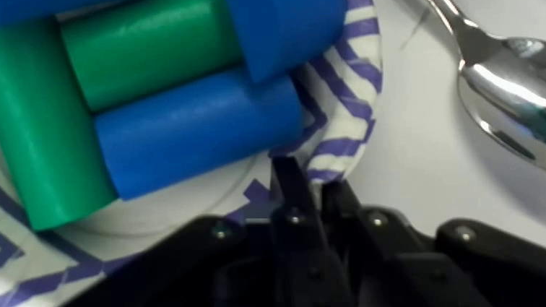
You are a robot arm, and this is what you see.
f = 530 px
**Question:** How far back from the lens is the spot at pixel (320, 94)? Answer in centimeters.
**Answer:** 17.5 centimeters

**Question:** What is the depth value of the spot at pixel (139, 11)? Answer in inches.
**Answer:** 6.2 inches

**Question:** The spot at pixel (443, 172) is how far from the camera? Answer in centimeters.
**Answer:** 18.5 centimeters

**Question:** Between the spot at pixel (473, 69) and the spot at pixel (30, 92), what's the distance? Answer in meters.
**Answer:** 0.143 meters

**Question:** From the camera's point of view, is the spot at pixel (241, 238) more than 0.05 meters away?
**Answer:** yep

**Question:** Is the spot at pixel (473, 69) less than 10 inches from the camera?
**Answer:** yep

